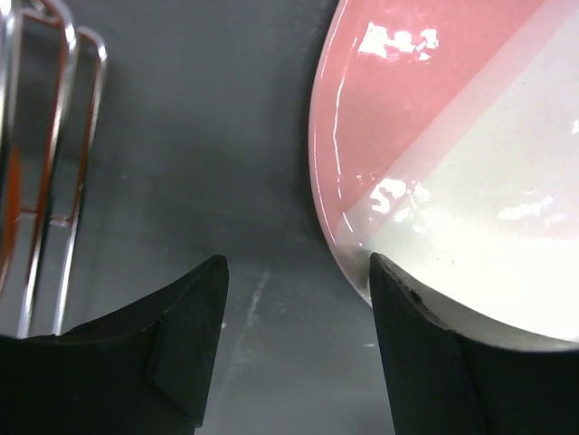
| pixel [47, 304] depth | 0.156 m |
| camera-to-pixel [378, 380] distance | 0.176 m |
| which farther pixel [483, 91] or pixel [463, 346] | Pixel [483, 91] |
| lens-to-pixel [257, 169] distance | 0.142 m |
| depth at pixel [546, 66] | 0.132 m |
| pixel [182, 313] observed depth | 0.094 m |
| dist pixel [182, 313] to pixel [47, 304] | 0.102 m |
